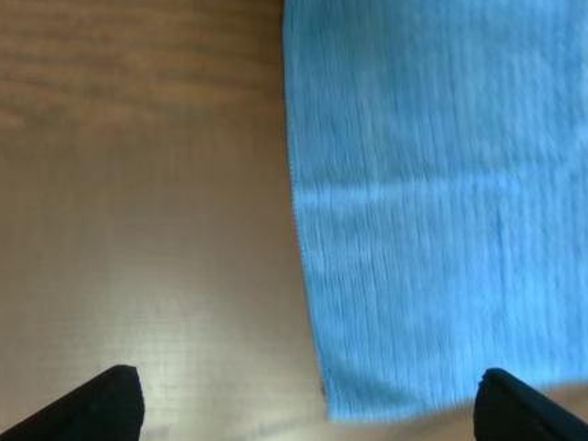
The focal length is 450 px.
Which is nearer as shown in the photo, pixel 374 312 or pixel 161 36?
pixel 161 36

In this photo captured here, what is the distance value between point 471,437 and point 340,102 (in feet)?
0.756

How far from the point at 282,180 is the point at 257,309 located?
0.253 ft

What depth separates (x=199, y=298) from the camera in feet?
0.851

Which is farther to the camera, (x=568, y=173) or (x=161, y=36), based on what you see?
(x=568, y=173)

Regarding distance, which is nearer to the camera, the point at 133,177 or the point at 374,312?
the point at 133,177

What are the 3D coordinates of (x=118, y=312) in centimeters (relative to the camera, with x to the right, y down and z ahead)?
(-10.0, 5.3, 25.5)

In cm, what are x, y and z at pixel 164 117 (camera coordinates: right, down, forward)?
(-7.1, -5.7, 24.9)

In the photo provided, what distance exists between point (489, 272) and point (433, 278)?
3.7 centimetres

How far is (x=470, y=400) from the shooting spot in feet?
0.927

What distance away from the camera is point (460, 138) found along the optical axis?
268 millimetres

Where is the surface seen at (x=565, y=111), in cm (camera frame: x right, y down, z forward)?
(16.9, -6.8, 27.3)

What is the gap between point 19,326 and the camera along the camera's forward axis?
25.0 cm

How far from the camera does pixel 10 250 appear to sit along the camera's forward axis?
0.246 m

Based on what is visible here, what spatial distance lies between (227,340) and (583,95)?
0.266 m

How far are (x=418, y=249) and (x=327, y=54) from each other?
126 millimetres

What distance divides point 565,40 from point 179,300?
0.280 m

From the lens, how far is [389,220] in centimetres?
26.7

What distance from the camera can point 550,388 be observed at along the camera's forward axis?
0.944ft

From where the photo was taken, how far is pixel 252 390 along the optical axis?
0.877 ft

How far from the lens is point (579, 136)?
276 millimetres
